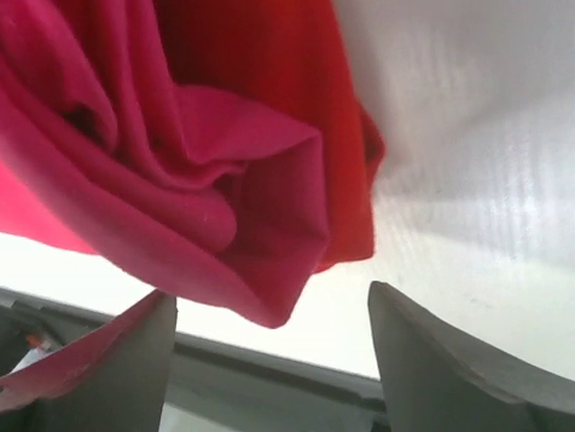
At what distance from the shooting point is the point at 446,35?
0.118m

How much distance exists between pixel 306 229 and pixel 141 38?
7.0cm

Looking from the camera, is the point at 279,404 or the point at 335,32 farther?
the point at 279,404

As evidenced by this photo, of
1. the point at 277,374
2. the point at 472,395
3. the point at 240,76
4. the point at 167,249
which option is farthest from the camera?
the point at 277,374

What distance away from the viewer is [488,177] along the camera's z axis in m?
0.142

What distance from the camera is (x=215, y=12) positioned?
122 millimetres

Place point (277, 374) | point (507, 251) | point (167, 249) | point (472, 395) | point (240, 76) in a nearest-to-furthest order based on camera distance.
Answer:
point (472, 395) < point (167, 249) < point (240, 76) < point (507, 251) < point (277, 374)

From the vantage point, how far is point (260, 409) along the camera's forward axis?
0.381 meters

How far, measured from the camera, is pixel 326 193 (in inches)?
5.67

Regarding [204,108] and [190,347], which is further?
[190,347]

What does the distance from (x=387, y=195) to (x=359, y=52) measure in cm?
5.2

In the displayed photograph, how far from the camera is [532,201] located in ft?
0.463

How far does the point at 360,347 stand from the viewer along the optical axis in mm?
249

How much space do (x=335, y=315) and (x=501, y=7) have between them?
6.41 inches

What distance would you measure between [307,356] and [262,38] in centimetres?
20.9

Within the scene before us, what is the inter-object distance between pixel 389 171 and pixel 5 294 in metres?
0.548

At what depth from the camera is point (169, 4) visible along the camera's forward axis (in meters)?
0.124

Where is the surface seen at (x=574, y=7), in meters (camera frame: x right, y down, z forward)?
(0.061, -0.044, 0.103)

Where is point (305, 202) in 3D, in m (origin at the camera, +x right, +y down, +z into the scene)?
(0.005, -0.004, 0.136)

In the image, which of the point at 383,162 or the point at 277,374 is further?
the point at 277,374

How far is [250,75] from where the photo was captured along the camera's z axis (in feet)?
0.430

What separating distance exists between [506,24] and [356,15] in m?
0.036

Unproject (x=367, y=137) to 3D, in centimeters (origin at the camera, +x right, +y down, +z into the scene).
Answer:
(2.4, -2.4, 14.5)
